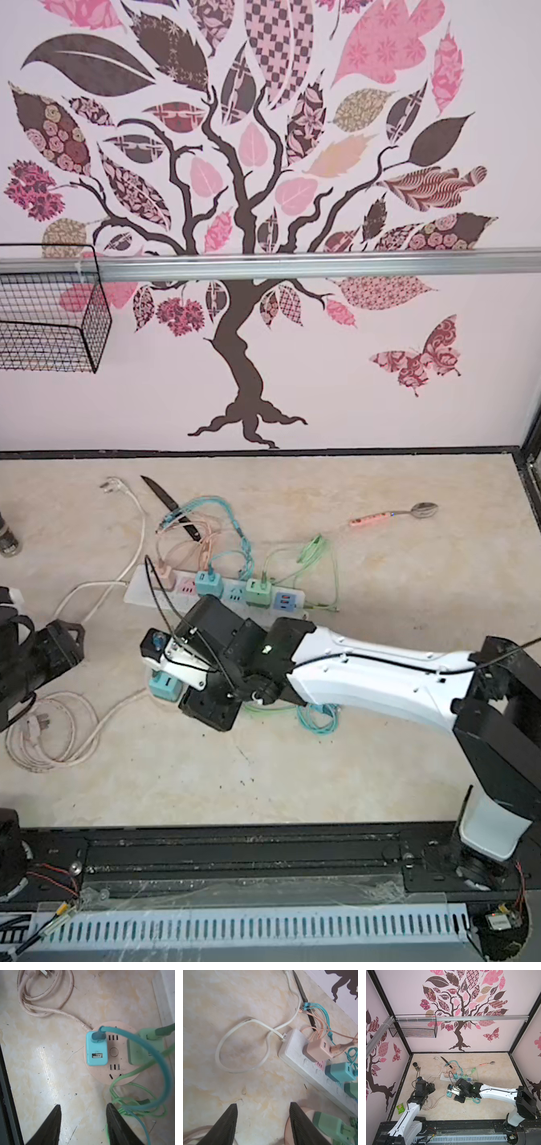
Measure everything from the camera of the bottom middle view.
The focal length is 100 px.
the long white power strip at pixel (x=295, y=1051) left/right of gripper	right
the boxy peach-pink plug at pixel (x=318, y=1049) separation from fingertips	16.0 centimetres
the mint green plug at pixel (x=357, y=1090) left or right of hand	right
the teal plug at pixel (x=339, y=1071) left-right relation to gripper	right
